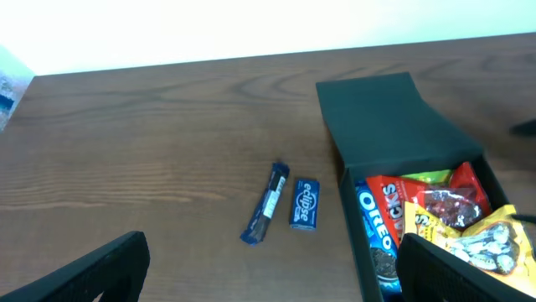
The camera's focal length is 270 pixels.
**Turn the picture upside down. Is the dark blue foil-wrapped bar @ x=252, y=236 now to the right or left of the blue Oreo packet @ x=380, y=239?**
Right

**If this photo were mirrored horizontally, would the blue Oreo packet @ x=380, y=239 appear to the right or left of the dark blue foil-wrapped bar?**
Left

